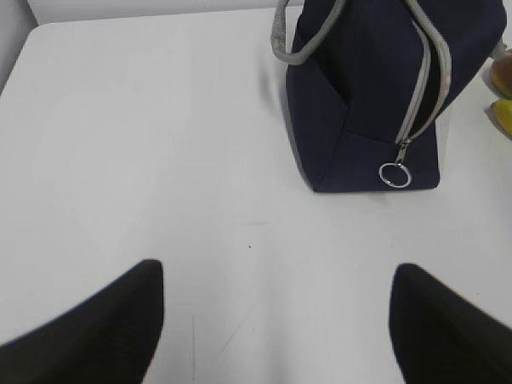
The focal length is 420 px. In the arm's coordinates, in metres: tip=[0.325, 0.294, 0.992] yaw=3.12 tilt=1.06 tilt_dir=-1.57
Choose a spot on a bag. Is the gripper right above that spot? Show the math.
Bag: pixel (366, 102)
Where the gripper would land: below the image
Error right in the image ~ 0.069 m
Error up in the image ~ 0.231 m
Image right, in the arm's axes = (cos(yaw), sin(yaw)) = (cos(3.12), sin(3.12)) = (-1.000, 0.022)
Image up, in the arm's axes = (-sin(yaw), cos(yaw)) = (-0.022, -1.000)
Move = error right * image right + error up * image up = 0.069 * (-1.000, 0.022) + 0.231 * (-0.022, -1.000) = (-0.074, -0.229) m
Target = tip + move = (0.325, 0.294) + (-0.074, -0.229) = (0.251, 0.065) m
Distance to move = sqrt((-0.074)**2 + (-0.229)**2) = 0.241 m
Lined up (within 0.02 m)? 0.241 >= 0.02, so no
